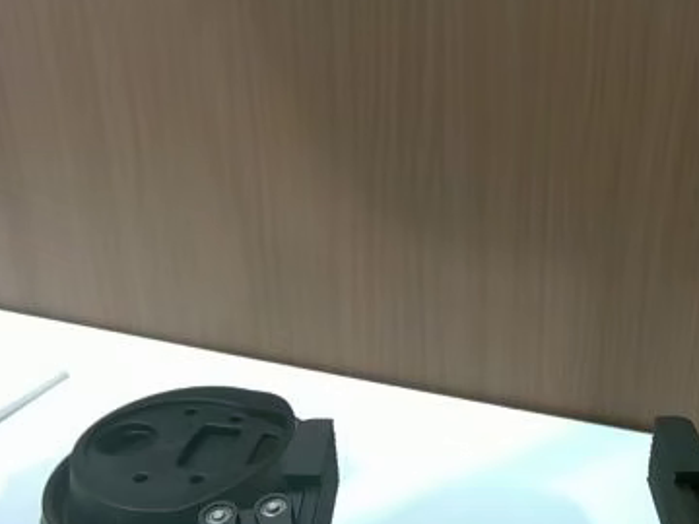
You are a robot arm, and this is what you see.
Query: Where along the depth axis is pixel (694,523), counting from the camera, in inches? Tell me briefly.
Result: Somewhere near 5.5 inches.
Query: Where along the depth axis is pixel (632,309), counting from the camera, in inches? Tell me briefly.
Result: Somewhere near 16.0 inches.
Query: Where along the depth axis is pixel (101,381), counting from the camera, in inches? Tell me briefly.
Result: Somewhere near 20.5 inches.
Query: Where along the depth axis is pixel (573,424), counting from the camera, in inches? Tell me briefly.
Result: Somewhere near 17.3 inches.
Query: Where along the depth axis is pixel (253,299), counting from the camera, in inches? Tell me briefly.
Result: Somewhere near 20.5 inches.
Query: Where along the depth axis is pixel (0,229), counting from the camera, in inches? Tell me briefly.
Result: Somewhere near 23.7 inches.
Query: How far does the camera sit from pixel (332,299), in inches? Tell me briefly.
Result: 19.4 inches.
